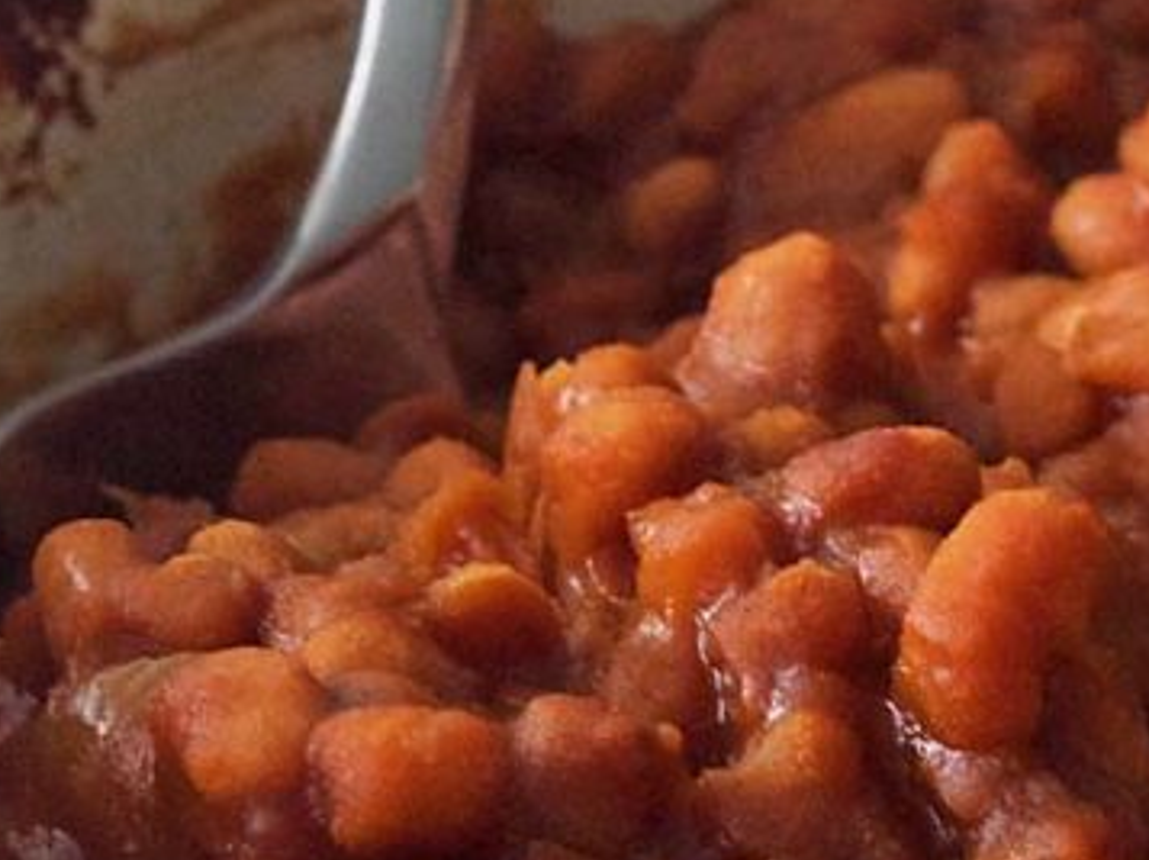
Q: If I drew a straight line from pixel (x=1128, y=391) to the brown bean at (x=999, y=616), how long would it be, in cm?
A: roughly 3.4 cm
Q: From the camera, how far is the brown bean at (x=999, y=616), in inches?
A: roughly 11.0 in
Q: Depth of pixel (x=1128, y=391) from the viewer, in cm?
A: roughly 31.1 cm
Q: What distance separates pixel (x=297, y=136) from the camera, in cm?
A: roughly 34.6 cm
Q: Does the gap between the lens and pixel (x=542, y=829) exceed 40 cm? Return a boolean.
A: false
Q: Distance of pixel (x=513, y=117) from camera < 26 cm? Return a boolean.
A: false
